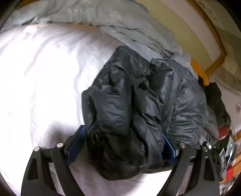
### Tell me the distance from the viewpoint to the point at (90, 153).
(1) 0.020 m
(2) 0.034 m
(3) 0.095 m
(4) 0.057 m
3

### Is distance camera to the point at (182, 49) smaller than 1.3 m?
(1) No
(2) Yes
2

### how far away is the point at (94, 49) from the camera in this shot
(1) 0.234 m
(2) 0.126 m
(3) 0.433 m
1

### Distance from camera: which is greater, the point at (45, 73) or the point at (71, 146)?
(1) the point at (71, 146)
(2) the point at (45, 73)
2

### Any idea how far the point at (182, 49) is from the point at (90, 153)?
(1) 2.123 m
(2) 1.016 m
(3) 4.436 m
2

### I want to know how far the point at (158, 150) is from the camera.
(1) 0.125 m
(2) 0.043 m
(3) 0.073 m
3

### Tell me how far into the scene the point at (122, 136) sits, measured from the camera.
(1) 0.129 m
(2) 0.084 m
2

